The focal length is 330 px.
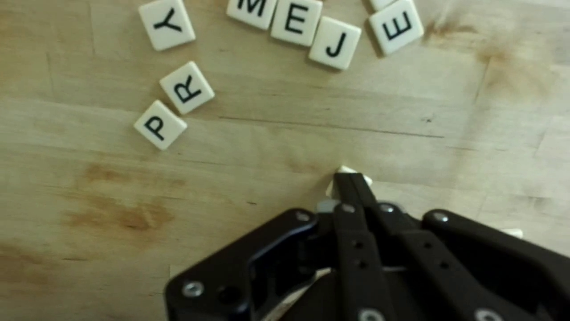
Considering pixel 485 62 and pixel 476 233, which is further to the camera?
pixel 485 62

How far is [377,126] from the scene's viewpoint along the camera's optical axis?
16.5cm

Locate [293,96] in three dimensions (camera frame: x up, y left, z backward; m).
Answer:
(0.031, -0.003, -0.159)

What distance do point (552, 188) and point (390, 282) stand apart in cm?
15.0

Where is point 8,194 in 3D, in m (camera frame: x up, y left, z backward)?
(-0.018, 0.152, -0.179)

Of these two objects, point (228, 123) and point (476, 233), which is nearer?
point (476, 233)

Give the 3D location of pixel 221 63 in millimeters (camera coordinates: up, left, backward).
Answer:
(45, 31, -152)

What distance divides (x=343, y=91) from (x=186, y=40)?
75 millimetres

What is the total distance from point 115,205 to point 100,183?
1.5cm

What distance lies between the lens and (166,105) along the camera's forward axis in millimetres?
160

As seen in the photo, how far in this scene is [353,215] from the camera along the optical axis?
0.123 metres

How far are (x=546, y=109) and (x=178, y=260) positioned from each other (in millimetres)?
215

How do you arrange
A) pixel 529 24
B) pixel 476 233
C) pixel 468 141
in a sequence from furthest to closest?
pixel 468 141
pixel 529 24
pixel 476 233

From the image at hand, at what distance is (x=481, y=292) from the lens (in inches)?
2.96

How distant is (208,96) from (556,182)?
7.50 inches

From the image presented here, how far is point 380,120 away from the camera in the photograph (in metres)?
0.164

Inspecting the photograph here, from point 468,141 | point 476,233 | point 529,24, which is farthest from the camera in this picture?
point 468,141

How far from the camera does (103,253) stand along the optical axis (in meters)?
0.195

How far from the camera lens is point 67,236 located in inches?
7.49

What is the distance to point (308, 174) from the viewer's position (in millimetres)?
176

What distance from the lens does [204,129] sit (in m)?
0.165

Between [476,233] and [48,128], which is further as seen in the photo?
[48,128]

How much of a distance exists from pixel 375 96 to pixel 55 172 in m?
0.170
